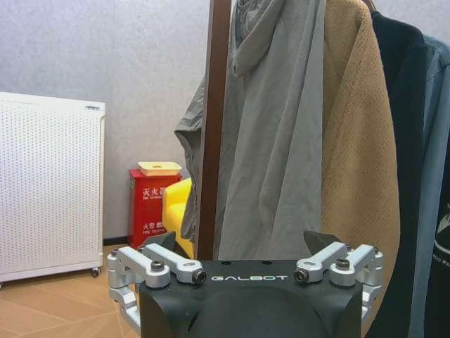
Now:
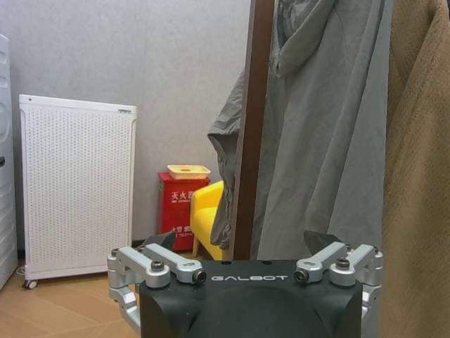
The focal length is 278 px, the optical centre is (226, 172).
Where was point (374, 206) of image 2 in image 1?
[312, 187]
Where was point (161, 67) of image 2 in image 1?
[130, 63]
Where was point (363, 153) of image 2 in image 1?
[303, 142]
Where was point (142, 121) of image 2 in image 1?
[111, 118]
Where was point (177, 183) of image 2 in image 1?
[148, 180]
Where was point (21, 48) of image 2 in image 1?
out of view
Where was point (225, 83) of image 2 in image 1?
[195, 80]
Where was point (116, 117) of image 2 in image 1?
[83, 114]
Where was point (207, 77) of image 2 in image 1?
[177, 74]
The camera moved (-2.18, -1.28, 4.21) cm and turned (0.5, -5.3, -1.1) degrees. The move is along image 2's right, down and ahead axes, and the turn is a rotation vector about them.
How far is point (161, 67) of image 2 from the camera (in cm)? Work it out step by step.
Match in image 1: (130, 63)
Lens distortion: small
With the camera's turn undone = (130, 63) rotated by (-0.5, 5.3, 1.1) degrees = (160, 67)
Shift in x = 160 - 161 = -1 px, too small to triangulate
Depth by eye ≈ 185.6 cm
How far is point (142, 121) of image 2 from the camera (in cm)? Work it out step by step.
Match in image 1: (111, 118)
Lens distortion: small
With the camera's turn undone = (111, 118) rotated by (-0.5, 5.3, 1.1) degrees = (141, 120)
Shift in x = 141 - 142 = -1 px, too small to triangulate
Depth by eye ≈ 187.0 cm
